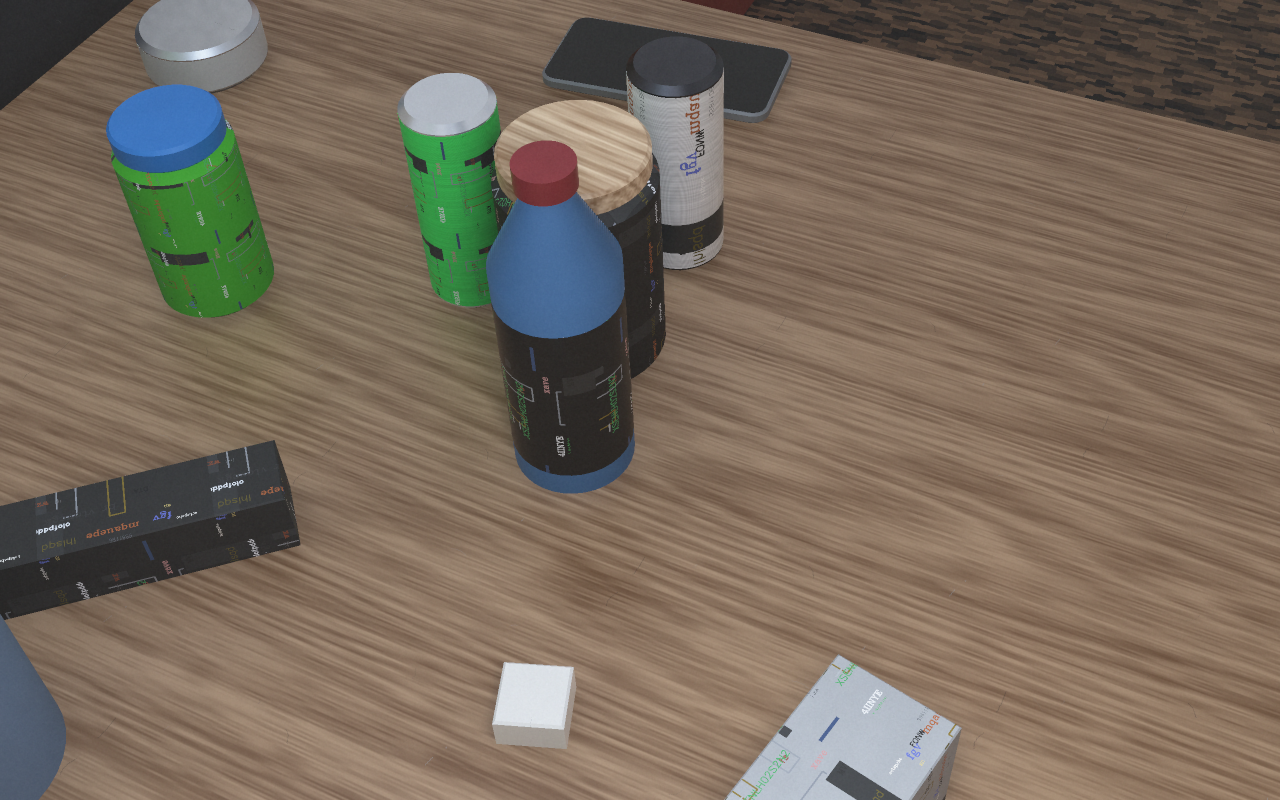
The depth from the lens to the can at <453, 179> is 81 centimetres.
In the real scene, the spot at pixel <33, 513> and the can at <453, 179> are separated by 27 centimetres, point to point.
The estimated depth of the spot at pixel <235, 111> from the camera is 102 centimetres.
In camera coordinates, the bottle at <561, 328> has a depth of 70 centimetres.
